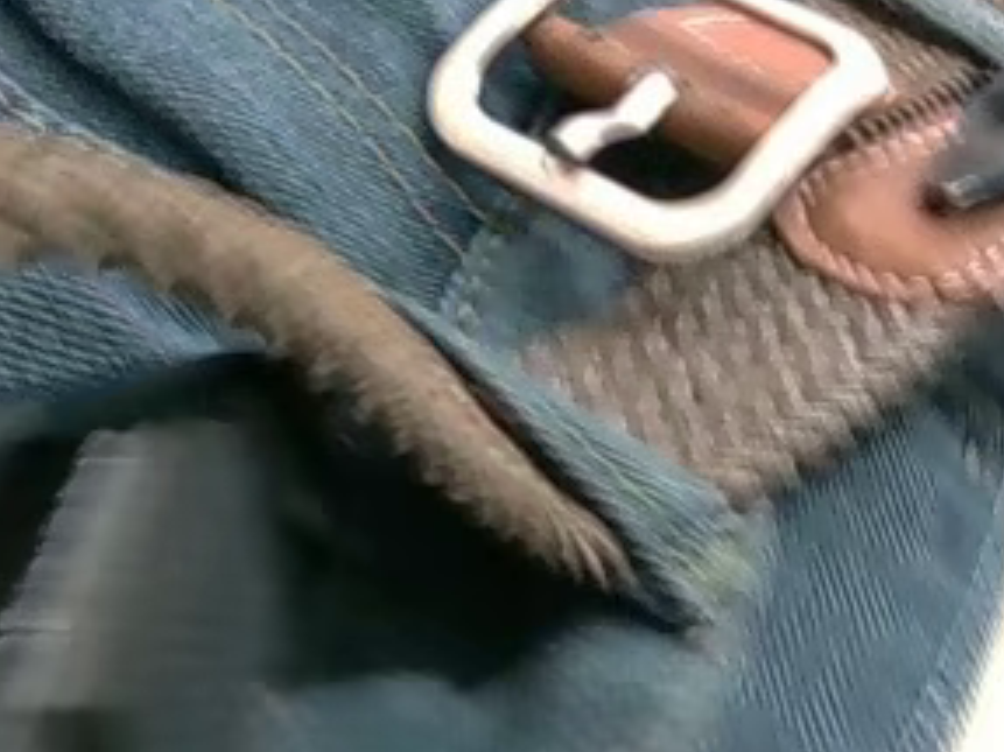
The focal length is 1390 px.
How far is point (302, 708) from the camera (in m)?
0.114
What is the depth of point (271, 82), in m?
0.156
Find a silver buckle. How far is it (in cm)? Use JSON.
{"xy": [666, 229], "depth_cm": 15.9}
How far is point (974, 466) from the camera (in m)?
0.189
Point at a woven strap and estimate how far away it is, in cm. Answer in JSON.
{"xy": [743, 365], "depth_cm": 15.7}
